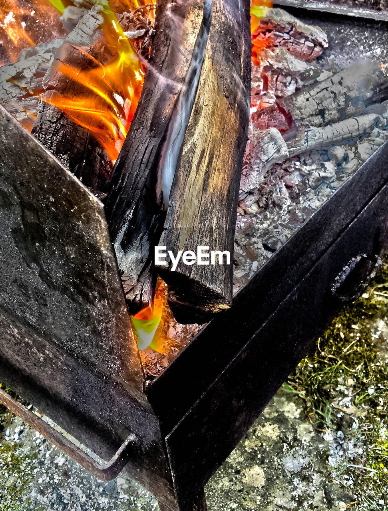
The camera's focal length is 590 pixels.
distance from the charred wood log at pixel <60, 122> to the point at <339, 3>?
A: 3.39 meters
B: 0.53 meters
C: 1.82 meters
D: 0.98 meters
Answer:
B: 0.53 meters
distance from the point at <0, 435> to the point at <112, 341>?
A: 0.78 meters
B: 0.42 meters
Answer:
B: 0.42 meters
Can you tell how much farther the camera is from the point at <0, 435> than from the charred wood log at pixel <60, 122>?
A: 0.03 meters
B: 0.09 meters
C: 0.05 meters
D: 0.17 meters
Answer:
D: 0.17 meters
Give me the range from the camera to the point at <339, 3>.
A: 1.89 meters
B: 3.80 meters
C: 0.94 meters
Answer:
C: 0.94 meters
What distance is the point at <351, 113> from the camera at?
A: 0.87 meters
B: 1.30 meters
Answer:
A: 0.87 meters
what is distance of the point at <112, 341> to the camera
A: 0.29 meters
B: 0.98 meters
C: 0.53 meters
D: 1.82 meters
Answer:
C: 0.53 meters
